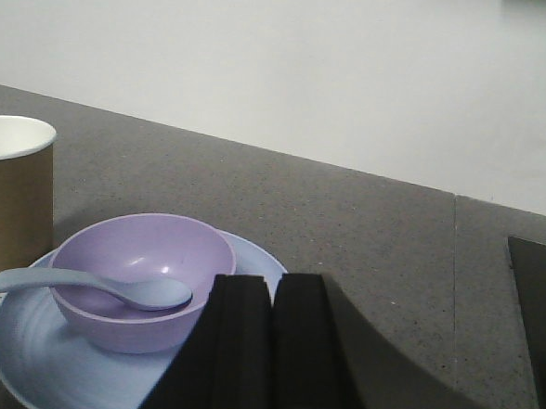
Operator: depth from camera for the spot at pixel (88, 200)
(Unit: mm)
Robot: around 534 mm
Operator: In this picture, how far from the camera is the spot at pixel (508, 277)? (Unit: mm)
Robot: around 486 mm
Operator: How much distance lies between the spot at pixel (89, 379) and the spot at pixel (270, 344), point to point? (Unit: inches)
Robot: around 10.6 in
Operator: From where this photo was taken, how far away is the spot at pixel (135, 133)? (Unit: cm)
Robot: around 74.2 cm
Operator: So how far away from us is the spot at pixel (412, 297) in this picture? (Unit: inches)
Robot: around 17.2 in
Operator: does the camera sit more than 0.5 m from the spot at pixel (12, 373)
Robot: no
